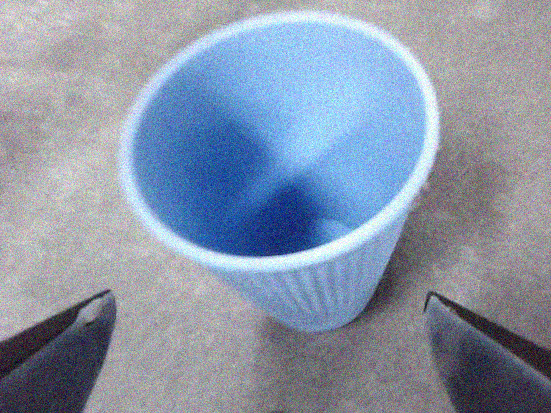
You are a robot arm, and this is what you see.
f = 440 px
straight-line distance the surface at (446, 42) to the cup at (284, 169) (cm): 15.3
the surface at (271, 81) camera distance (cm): 14.6
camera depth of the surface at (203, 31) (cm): 31.0
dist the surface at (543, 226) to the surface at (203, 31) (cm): 24.1
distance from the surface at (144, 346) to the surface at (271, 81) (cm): 13.4
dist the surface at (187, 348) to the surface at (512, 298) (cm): 14.1
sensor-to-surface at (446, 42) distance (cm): 26.2
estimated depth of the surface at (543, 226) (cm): 19.7
